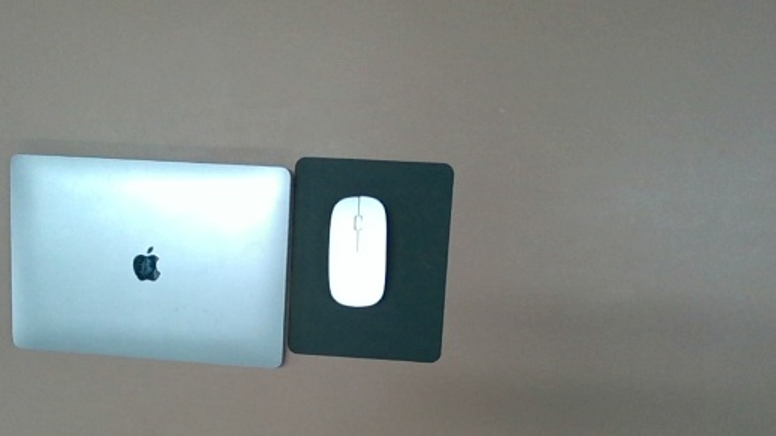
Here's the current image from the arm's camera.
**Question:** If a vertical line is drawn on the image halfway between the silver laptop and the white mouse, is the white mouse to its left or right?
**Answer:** right

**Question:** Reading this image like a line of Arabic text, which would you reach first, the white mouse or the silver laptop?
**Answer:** the white mouse

